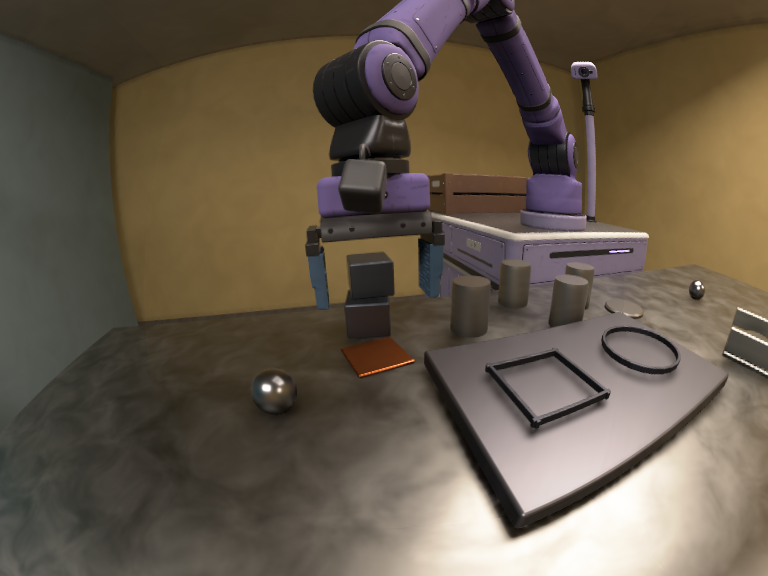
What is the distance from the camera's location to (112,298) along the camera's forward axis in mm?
2033

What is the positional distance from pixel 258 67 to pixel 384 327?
2.90 metres

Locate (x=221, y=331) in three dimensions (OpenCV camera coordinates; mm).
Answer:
(-264, 71, 444)

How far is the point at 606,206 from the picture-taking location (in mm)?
2559

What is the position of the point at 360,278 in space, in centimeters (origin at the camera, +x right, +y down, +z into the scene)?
(-3.1, -1.3, 40.7)

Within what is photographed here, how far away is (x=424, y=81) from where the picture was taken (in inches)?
94.67

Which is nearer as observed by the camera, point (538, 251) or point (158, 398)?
point (158, 398)

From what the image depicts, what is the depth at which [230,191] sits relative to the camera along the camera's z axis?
2.43 metres

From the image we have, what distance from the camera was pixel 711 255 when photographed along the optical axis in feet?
4.59

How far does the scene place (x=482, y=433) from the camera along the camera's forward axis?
0.21 metres

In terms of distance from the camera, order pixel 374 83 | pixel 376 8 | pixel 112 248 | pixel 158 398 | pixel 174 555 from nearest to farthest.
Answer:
pixel 174 555 → pixel 374 83 → pixel 158 398 → pixel 376 8 → pixel 112 248

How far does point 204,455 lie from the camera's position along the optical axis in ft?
0.67

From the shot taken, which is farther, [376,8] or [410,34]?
[376,8]

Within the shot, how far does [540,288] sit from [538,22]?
106.12 inches

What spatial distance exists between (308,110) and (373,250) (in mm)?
1437

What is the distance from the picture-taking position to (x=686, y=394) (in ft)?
0.61

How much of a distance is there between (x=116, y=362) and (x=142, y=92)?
10.656ft

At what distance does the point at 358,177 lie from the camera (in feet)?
0.52

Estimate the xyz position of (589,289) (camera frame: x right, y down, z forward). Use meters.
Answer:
(0.351, 0.003, 0.440)

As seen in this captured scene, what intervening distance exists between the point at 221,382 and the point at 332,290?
2.59 m

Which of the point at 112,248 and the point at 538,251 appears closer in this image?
the point at 538,251

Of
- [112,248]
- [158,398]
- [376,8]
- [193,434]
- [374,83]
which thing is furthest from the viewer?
[112,248]

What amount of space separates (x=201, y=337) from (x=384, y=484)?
1.243 feet
